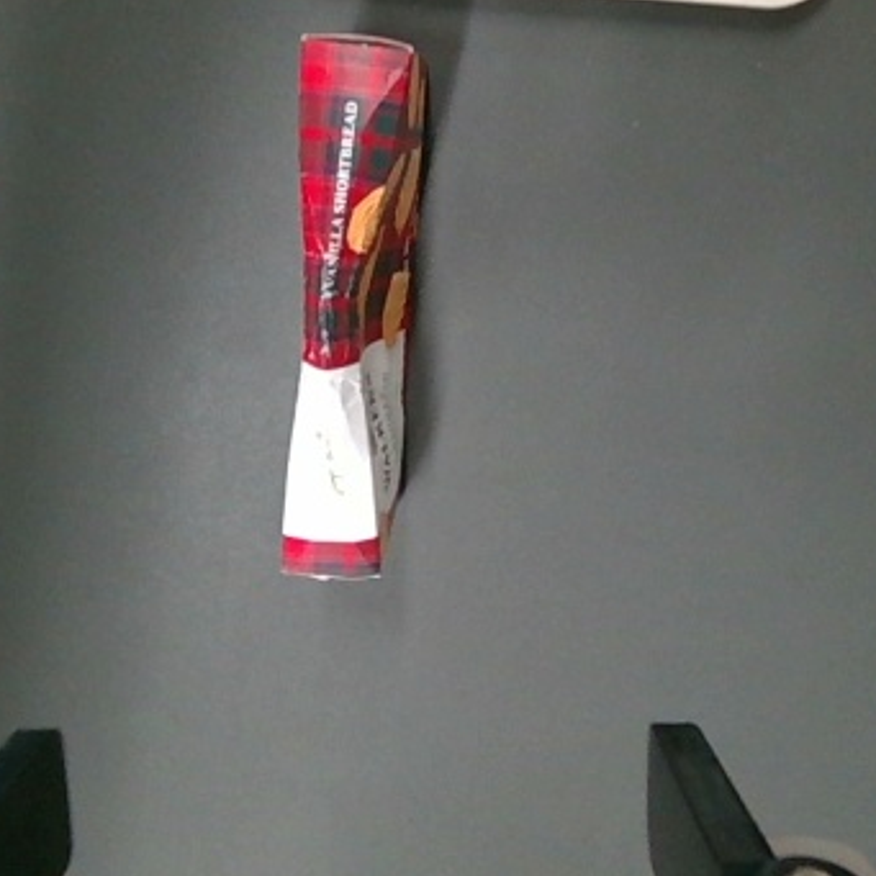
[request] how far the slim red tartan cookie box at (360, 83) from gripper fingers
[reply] around 26.0cm
